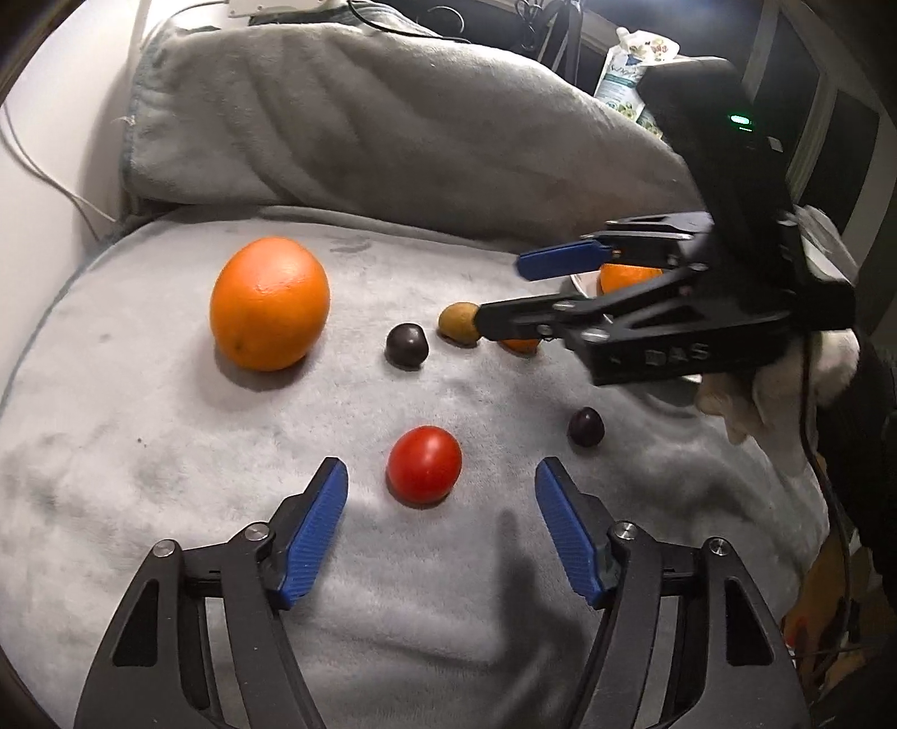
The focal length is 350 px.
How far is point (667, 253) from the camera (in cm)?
14.1
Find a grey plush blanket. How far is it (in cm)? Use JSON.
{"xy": [434, 135], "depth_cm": 23.9}
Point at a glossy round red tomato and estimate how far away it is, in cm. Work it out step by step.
Position in the image: (425, 459)
Edge pixels: (412, 502), (437, 427)
Apparent size = sqrt((437 - 412)^2 + (502 - 427)^2) = 79 px
Physical size ≈ 3.2 cm
Distance from the camera = focal length * physical size / apparent size = 350 * 3.2 / 79 = 14.2 cm
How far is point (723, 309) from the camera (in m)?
0.081
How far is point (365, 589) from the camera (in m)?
0.109
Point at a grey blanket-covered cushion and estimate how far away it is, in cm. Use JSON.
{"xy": [447, 616], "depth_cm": 10.8}
